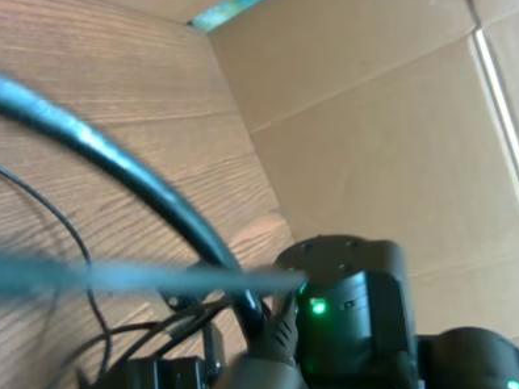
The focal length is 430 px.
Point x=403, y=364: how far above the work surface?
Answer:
About 0.280 m.
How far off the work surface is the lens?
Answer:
About 0.335 m.
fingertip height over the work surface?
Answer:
About 0.285 m.
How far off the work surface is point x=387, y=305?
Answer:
About 0.283 m.
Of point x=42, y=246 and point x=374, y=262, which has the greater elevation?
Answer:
Point x=374, y=262.
